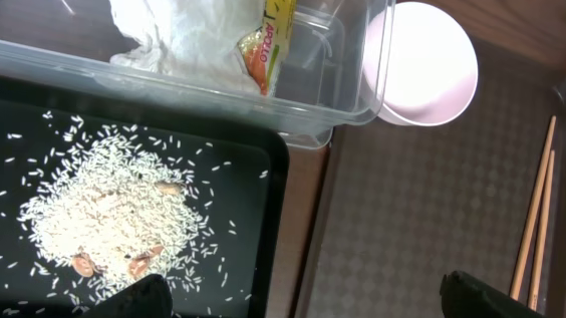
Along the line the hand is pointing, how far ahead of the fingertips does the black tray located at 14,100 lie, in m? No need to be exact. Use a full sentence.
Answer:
Only counting the approach direction, the black tray located at 14,100 is forward of the fingertip plane by 0.19 m.
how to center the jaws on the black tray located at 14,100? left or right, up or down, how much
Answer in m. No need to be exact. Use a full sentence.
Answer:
You point straight at the black tray located at 14,100 after moving 0.24 m left and 0.01 m up.
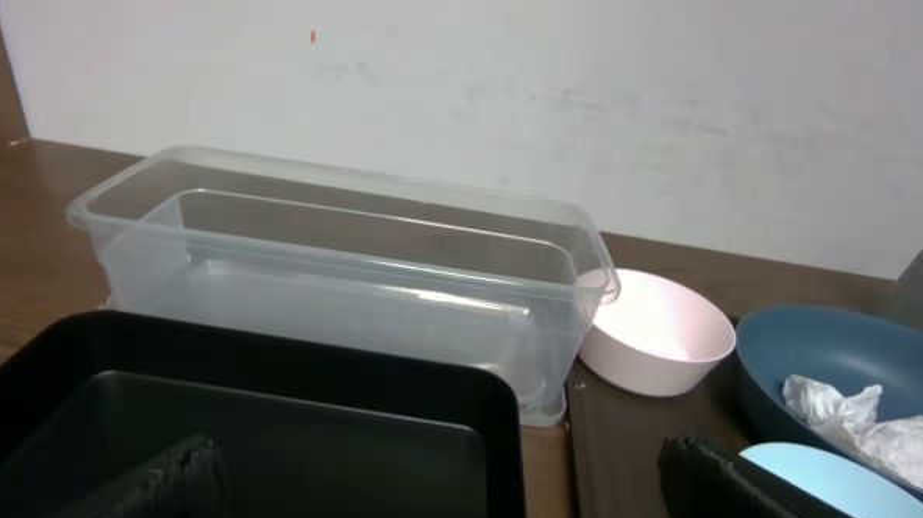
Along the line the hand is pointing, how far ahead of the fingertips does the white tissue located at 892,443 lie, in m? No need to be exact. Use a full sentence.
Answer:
Only counting the approach direction, the white tissue located at 892,443 is forward of the fingertip plane by 0.15 m.
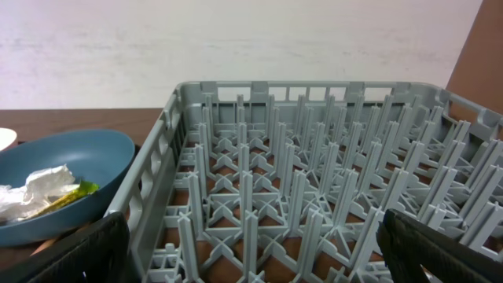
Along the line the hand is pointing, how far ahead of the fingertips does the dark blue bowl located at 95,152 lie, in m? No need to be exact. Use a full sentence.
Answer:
Only counting the approach direction, the dark blue bowl is forward of the fingertip plane by 0.28 m.
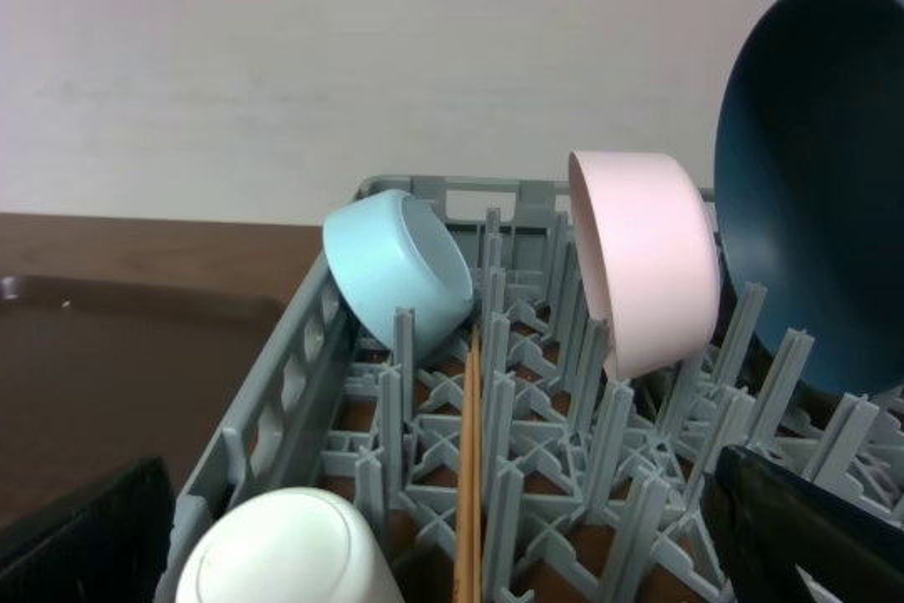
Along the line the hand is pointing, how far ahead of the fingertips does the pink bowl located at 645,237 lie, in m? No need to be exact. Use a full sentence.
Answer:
Only counting the approach direction, the pink bowl located at 645,237 is forward of the fingertip plane by 0.15 m.
